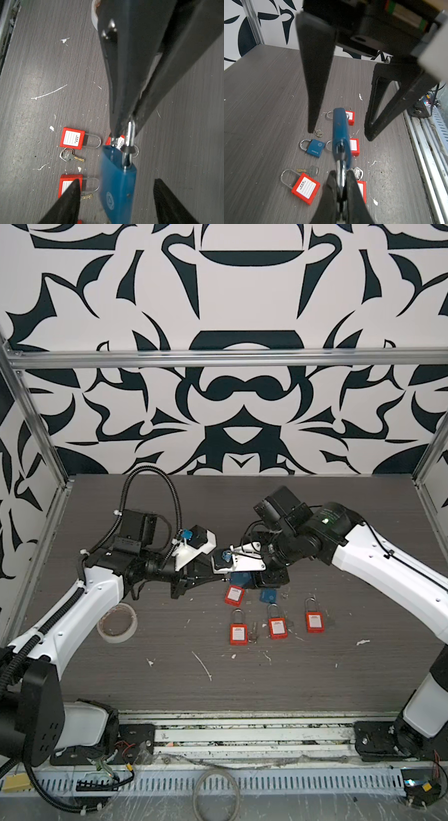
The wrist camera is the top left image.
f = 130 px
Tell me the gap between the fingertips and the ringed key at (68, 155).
222 millimeters
